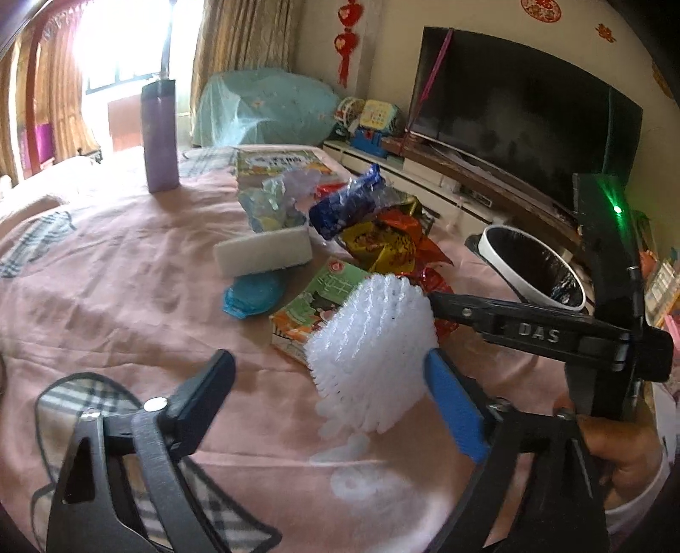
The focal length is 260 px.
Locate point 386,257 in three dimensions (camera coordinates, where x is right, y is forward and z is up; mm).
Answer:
(51, 222, 19)

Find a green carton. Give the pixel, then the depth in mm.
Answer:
[315,310], 181 mm

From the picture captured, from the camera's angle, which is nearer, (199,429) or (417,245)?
(199,429)

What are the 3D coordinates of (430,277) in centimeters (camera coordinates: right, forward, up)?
(8.8, 21.2, 0.2)

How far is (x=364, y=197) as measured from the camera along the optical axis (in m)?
0.26

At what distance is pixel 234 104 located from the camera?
1401 millimetres

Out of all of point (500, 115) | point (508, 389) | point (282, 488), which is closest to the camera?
point (282, 488)

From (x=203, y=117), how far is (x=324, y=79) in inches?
39.85

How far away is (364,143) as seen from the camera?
1418 mm

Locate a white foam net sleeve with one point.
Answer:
(373,340)

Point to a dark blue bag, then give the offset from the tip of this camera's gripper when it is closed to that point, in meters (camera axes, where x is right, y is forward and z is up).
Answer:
(348, 200), offset (0.022, 0.127, 0.116)

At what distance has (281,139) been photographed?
1.43 metres

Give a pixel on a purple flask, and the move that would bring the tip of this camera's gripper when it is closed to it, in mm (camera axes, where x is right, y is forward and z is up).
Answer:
[160, 136], offset (-265, 179, 263)

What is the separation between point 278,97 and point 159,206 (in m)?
1.56

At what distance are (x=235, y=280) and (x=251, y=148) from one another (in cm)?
47.3

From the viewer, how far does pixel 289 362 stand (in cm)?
17.4

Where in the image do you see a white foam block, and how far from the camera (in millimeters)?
[264, 253], 201 millimeters

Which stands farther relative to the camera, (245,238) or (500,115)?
(500,115)

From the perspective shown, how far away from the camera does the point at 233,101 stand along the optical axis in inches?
55.14

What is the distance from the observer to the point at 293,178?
257 mm

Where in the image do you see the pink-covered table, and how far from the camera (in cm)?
(128, 272), 21.2 cm

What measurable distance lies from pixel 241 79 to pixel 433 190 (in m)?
1.63

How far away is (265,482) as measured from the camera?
108 millimetres
